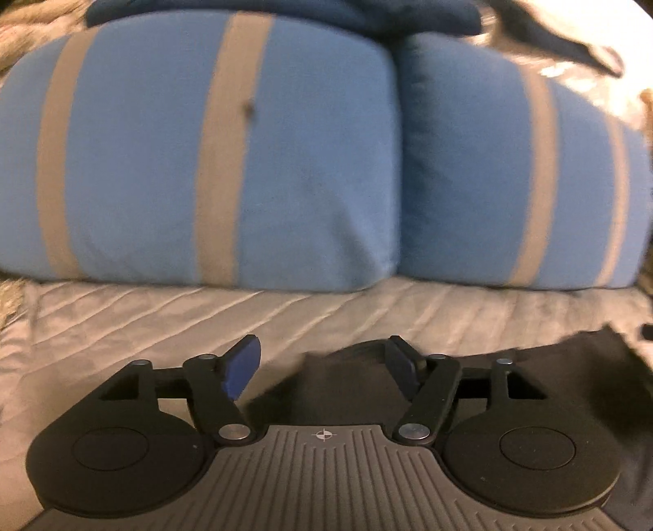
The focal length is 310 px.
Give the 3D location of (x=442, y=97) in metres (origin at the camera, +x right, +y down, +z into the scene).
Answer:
(0.135, -0.199, 0.280)

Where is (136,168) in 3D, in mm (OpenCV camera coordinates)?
(-184, -103, 244)

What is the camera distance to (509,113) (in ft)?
0.915

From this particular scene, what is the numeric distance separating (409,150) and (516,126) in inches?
5.84

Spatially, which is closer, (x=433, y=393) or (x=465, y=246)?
(x=433, y=393)

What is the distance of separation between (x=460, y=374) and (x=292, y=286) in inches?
10.14

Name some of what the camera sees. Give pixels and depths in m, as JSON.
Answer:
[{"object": "dark garment", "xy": [570, 371], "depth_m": 0.216}, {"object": "quilted bed cover", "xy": [143, 323], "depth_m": 0.278}]

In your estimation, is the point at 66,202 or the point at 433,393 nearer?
the point at 433,393

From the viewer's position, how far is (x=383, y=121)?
0.295 meters

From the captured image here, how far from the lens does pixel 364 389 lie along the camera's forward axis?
7.85 inches

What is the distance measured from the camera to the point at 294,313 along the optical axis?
316mm

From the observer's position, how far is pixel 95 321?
0.874 feet

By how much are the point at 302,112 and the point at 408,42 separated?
0.572 feet

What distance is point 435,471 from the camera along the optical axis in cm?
4.7

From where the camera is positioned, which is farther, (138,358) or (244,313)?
(244,313)

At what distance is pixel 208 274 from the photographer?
0.315m

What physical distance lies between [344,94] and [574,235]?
370mm

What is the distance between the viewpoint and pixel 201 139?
251 mm
